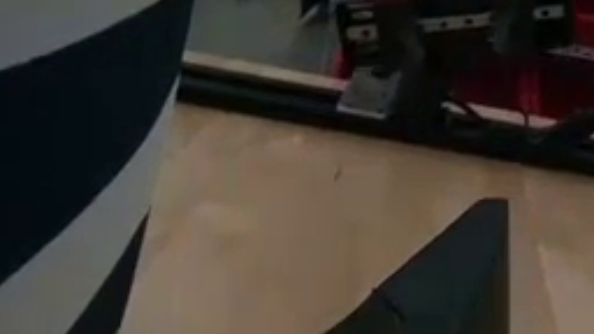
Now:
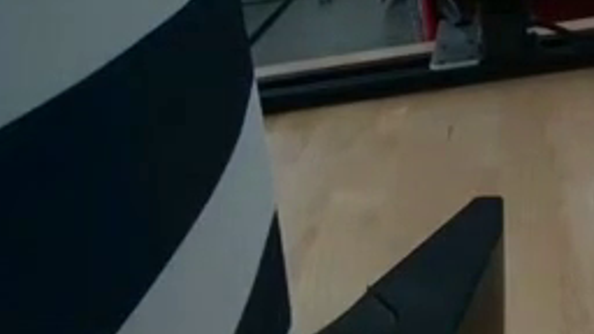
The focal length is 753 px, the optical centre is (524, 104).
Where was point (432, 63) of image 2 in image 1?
[340, 104]
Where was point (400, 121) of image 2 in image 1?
[290, 150]
